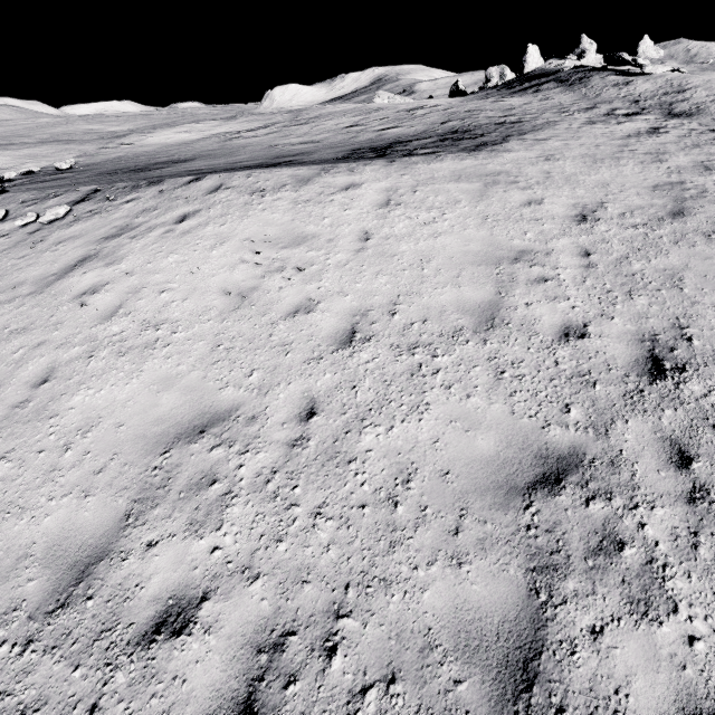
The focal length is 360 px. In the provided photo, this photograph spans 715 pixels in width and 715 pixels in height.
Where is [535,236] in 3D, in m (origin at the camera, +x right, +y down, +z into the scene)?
(3.49, -2.37, 7.00)

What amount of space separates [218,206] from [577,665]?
924 centimetres

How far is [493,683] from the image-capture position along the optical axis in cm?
271

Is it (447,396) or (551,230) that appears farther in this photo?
(551,230)

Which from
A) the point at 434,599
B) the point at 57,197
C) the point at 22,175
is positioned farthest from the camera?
the point at 22,175

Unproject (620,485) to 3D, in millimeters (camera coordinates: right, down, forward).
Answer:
(2671, 1298, 3629)

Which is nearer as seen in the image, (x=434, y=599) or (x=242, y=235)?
(x=434, y=599)

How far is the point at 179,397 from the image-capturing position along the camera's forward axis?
4.86 metres

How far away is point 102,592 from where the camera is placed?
3.45m

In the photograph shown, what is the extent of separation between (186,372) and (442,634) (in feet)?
14.4

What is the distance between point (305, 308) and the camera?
5.93 meters

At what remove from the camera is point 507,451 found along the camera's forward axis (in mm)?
3992

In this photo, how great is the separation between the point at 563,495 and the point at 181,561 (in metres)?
3.89

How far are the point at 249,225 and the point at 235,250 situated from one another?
905 mm

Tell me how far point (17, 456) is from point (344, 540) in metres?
4.28

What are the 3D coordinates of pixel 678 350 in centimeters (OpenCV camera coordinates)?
(435, -10, 484)

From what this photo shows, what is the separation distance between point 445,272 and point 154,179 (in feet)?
29.6

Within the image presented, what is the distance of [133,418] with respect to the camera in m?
4.70

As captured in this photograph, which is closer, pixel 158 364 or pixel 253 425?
pixel 253 425

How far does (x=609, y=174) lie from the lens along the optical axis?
936cm

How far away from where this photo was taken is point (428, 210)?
784 cm

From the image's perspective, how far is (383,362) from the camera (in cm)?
501

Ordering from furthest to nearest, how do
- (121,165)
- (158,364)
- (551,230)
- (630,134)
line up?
(121,165)
(630,134)
(551,230)
(158,364)
